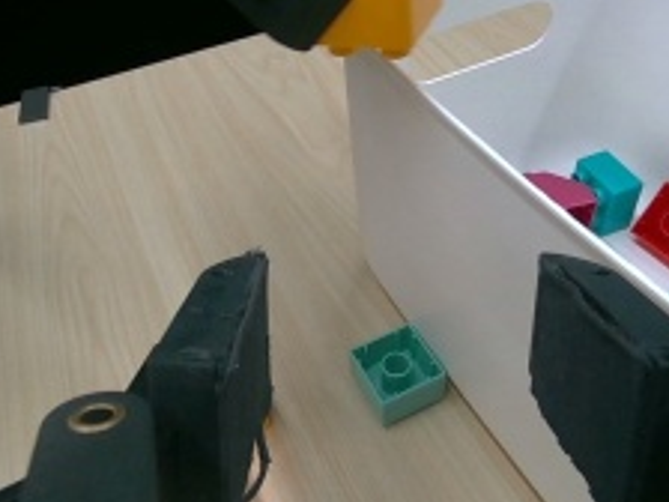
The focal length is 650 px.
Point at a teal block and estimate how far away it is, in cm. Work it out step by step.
Location: (401, 372)
Edge pixels: (382, 338), (417, 408)
Apparent size = sqrt((417 - 382)^2 + (408 - 338)^2) = 78 px
Physical size ≈ 3.5 cm
Distance from the camera = focal length * physical size / apparent size = 650 * 3.5 / 78 = 29.2 cm
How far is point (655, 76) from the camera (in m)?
0.328
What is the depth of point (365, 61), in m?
0.228
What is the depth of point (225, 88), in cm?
48.7
